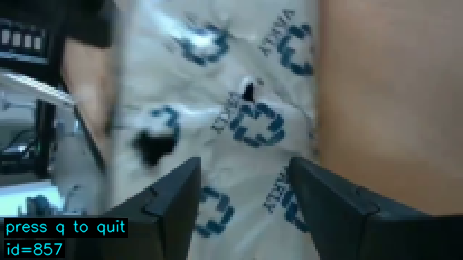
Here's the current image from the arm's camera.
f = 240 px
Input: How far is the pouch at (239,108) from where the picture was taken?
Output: The camera is separated from the pouch at (239,108) by 141 mm.
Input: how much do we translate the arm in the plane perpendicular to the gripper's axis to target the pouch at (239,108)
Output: The lateral and vertical move bringing the gripper in line with the pouch at (239,108) is 5 mm to the left and 18 mm up.
